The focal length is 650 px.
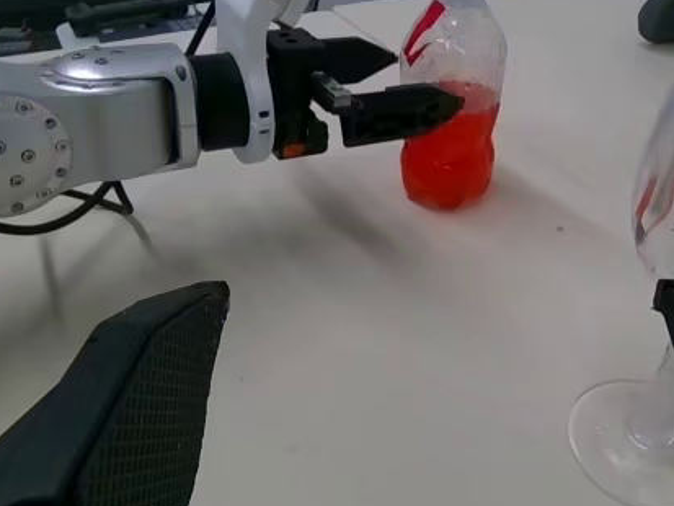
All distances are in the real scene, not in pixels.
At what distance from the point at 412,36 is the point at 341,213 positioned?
0.378ft

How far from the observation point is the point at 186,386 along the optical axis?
0.280 feet

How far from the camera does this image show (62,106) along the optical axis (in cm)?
27.8

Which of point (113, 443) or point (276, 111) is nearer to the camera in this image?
point (113, 443)

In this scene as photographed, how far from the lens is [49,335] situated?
333 millimetres

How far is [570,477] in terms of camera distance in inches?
10.07

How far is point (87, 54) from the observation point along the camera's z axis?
0.298 m

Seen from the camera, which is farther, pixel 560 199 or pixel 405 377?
pixel 560 199

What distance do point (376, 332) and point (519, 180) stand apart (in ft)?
0.560

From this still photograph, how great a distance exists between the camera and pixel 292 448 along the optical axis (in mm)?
273

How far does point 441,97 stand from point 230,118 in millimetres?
114

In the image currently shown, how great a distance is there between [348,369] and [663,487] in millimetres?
143

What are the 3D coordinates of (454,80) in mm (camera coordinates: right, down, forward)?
(66, -95, 350)

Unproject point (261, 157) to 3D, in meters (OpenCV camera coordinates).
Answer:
(-0.038, -0.050, 0.336)

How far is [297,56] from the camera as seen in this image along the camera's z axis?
320 mm

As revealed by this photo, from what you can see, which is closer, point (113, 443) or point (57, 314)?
point (113, 443)

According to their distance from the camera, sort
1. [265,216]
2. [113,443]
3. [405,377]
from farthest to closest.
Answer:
[265,216] → [405,377] → [113,443]

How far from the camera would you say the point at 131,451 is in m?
0.069

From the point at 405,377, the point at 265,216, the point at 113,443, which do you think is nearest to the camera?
the point at 113,443

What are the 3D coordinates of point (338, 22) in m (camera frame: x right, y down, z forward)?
(0.003, -0.238, 0.658)

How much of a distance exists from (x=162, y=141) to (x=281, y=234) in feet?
0.335

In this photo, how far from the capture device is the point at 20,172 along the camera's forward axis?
0.905 ft
